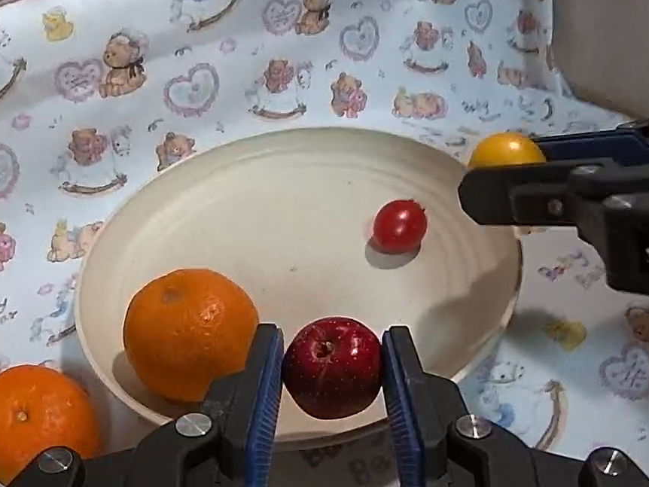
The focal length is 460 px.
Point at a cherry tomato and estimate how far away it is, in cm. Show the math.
Position in the image: (402, 223)
Edges: (373, 224), (427, 228)
Span in the image = sqrt((427 - 373)^2 + (228 - 224)^2) = 54 px
Actual span: about 2.5 cm
Distance from the camera = focal length * actual span / span in the image = 460 * 2.5 / 54 = 21.3 cm
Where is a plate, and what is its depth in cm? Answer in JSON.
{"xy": [281, 210], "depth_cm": 24.6}
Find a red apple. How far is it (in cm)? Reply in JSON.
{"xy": [330, 363], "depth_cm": 10.9}
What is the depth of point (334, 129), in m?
0.27
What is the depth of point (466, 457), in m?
0.07
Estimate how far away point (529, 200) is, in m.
0.12
